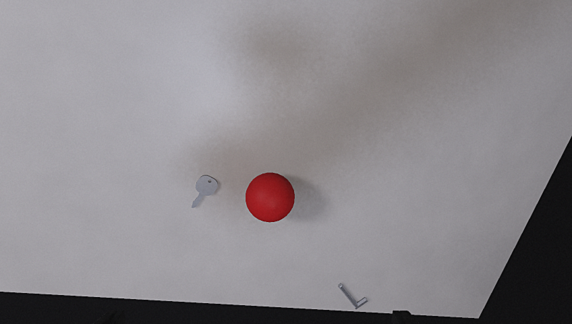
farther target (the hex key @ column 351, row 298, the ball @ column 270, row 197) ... hex key
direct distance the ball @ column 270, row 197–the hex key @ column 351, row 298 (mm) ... 237
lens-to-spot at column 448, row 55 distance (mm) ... 354
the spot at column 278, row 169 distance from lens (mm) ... 360
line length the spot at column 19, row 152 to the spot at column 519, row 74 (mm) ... 591
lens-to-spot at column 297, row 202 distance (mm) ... 379
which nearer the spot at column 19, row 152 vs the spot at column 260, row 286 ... spot at column 19, row 152
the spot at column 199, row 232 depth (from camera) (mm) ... 367
